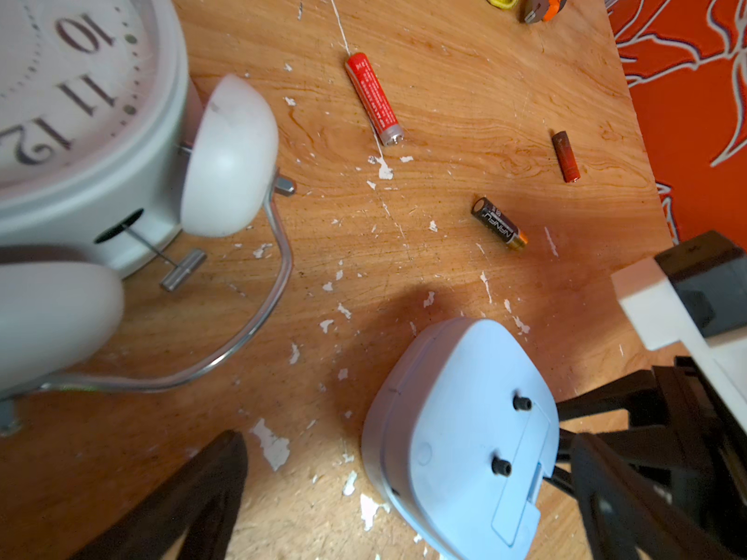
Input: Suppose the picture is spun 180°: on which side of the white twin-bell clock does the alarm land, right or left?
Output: left
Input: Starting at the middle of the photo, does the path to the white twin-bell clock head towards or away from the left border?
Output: towards
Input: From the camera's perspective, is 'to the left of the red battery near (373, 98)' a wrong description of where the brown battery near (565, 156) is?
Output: yes
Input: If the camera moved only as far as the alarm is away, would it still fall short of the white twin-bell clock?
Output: no
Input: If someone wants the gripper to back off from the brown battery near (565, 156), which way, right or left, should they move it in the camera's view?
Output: left
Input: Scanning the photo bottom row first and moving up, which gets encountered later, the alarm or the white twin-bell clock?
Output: the white twin-bell clock
